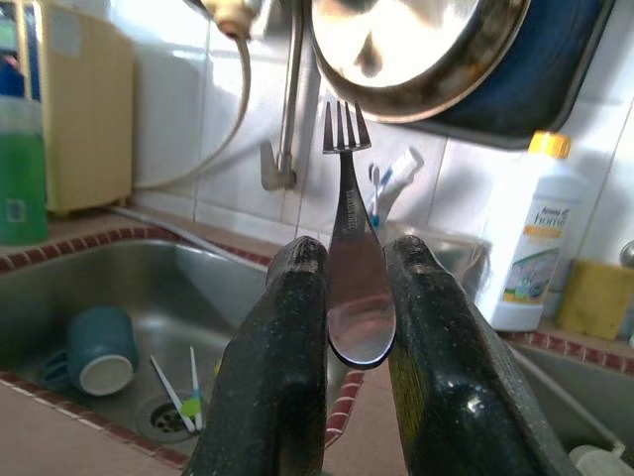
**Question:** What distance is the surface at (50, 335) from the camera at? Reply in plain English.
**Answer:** It's roughly 48.8 cm from the lens.

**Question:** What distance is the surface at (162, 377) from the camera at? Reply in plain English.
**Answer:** It's roughly 51.5 cm from the lens.

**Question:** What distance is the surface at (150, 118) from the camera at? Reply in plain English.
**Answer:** It's roughly 65.8 cm from the lens.

